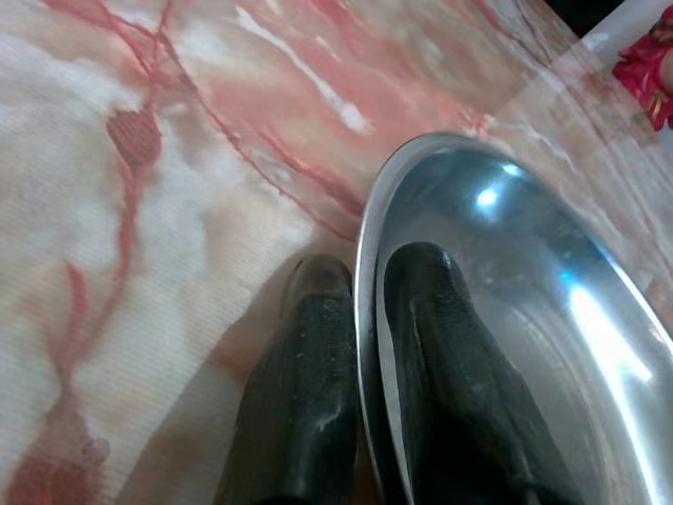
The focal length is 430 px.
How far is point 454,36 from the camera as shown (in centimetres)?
34.7

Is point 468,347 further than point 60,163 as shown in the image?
No

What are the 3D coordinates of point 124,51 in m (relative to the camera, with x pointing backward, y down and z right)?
(-0.140, -0.067, -0.071)

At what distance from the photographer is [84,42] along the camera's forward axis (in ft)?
0.433

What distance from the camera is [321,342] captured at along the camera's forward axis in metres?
0.065

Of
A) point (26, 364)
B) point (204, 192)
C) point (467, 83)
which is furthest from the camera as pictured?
point (467, 83)

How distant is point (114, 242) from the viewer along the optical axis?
0.349 ft

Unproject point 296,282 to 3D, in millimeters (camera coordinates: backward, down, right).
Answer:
(-93, 6, -10)

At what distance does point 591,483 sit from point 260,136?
180mm

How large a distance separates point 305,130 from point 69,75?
0.267ft

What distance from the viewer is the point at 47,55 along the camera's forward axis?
12.2cm

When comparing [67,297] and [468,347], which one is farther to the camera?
[67,297]

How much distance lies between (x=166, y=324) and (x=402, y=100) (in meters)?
0.181

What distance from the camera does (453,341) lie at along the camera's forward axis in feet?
0.213

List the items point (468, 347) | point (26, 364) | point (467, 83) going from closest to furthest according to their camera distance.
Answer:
point (468, 347)
point (26, 364)
point (467, 83)

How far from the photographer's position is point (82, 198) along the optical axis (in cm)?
10.7

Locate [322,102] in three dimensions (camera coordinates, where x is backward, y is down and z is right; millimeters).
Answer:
(-189, -67, -8)

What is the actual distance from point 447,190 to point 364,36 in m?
0.133

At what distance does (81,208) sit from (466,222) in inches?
5.40

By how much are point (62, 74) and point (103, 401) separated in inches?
3.71

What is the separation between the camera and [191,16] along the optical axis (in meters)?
0.168

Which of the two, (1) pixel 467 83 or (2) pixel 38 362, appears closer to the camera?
(2) pixel 38 362

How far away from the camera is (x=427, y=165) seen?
143 mm
